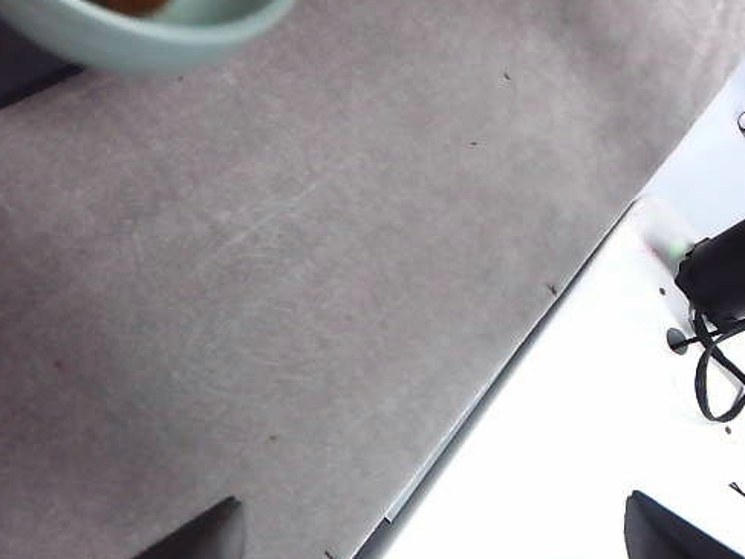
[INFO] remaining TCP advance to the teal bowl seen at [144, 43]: 142 mm
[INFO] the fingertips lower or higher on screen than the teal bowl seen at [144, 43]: Lower
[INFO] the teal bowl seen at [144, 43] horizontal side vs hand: Left
